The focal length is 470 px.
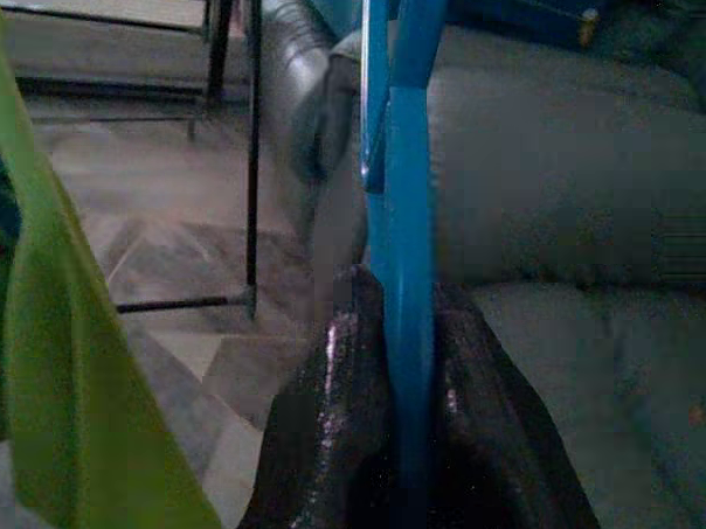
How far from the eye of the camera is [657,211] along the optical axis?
0.507 meters

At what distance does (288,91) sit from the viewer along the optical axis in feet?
2.503

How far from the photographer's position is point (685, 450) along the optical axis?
1.370 ft

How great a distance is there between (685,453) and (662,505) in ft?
0.260

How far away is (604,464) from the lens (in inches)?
14.52

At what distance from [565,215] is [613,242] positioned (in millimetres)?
79

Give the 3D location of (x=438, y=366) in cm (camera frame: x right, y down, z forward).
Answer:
(1.2, 1.4, 6.6)

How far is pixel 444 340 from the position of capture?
0.225 feet

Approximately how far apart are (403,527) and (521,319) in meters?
0.406

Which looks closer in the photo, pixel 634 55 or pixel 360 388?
pixel 360 388

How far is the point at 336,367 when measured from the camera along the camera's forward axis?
0.062m

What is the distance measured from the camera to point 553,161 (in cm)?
46.3

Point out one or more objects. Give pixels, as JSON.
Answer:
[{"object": "blue hanger", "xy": [406, 217]}]

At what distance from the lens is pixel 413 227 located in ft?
0.247

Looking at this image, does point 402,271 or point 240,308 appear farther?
point 240,308

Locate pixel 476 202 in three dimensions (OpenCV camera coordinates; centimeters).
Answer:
(11.4, -5.7, 43.4)

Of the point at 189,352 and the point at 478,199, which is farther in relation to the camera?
the point at 189,352

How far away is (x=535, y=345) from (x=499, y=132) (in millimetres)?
205
